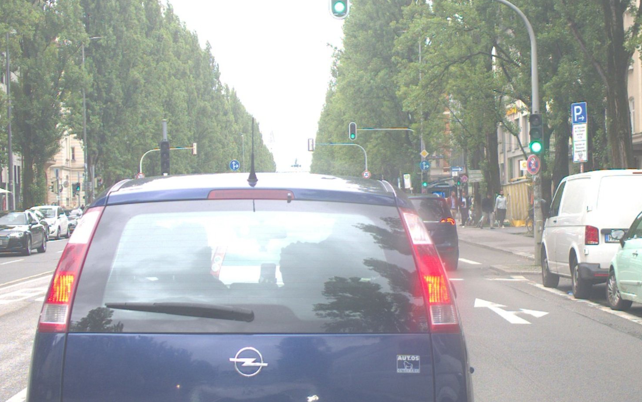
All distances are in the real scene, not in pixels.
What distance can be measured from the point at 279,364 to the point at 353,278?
0.70m

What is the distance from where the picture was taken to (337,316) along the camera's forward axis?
212 inches

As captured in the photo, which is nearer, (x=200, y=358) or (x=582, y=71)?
(x=200, y=358)

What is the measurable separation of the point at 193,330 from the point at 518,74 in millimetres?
57259

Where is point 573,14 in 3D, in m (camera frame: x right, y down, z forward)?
(8.27, -6.05, 49.20)

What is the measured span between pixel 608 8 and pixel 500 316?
88.7 ft

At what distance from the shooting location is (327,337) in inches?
218

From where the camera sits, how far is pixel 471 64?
202 feet

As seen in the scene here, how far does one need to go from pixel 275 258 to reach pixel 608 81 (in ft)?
128

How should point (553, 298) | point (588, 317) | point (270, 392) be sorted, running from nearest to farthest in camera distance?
1. point (270, 392)
2. point (588, 317)
3. point (553, 298)

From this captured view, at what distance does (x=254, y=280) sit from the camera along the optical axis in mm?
5173

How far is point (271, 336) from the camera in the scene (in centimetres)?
500

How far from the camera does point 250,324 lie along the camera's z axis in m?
4.98

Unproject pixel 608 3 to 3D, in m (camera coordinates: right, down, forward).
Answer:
(8.57, -5.83, 44.82)

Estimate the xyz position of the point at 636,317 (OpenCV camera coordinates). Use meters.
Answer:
(4.06, 1.49, 19.33)

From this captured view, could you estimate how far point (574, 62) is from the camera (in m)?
49.6

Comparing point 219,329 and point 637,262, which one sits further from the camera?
point 637,262

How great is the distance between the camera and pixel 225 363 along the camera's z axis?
493 centimetres

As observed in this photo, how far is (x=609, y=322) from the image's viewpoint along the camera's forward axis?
18.7 metres

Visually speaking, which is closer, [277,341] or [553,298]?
[277,341]

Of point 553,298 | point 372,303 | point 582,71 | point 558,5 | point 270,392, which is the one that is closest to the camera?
point 270,392

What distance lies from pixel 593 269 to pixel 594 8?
75.3 ft

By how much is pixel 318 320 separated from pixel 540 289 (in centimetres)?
2043
